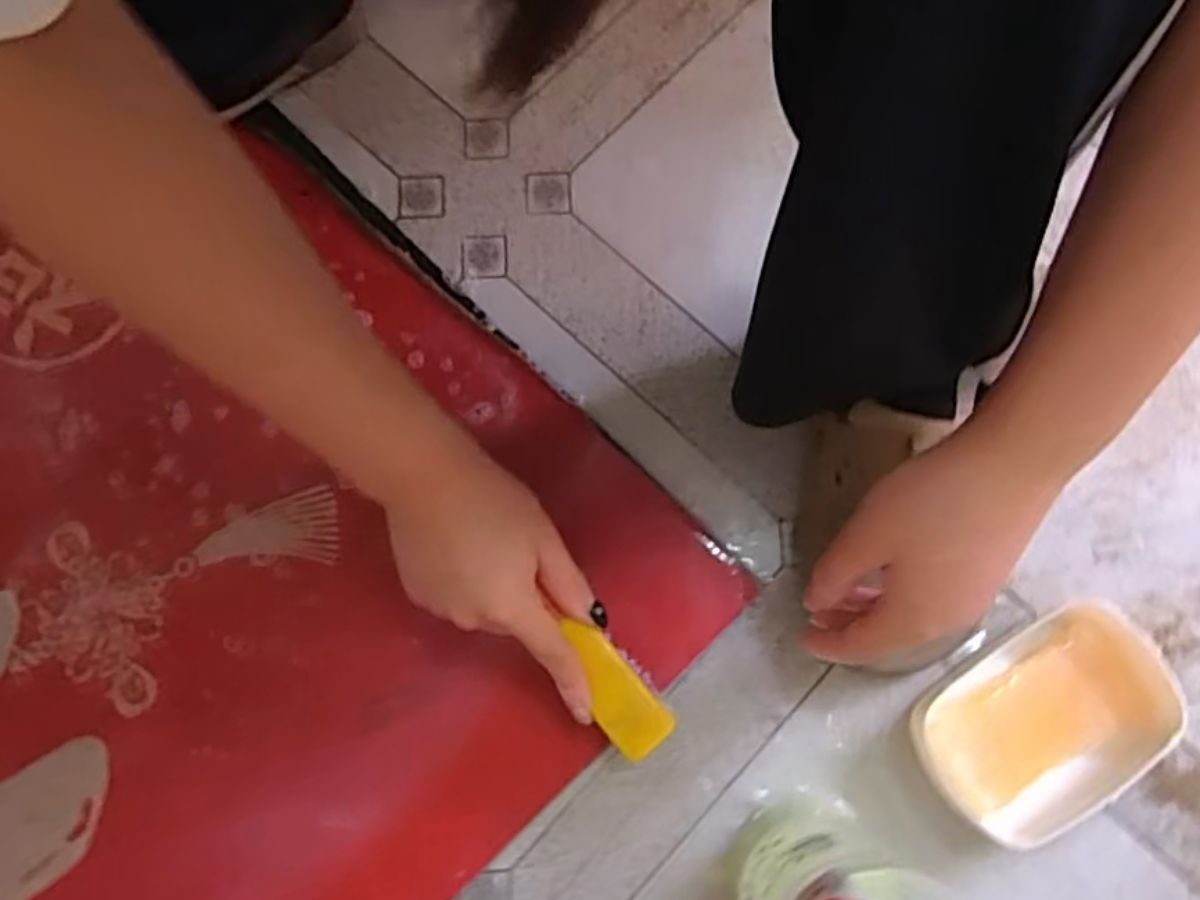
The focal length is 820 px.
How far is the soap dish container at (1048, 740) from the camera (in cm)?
41.1
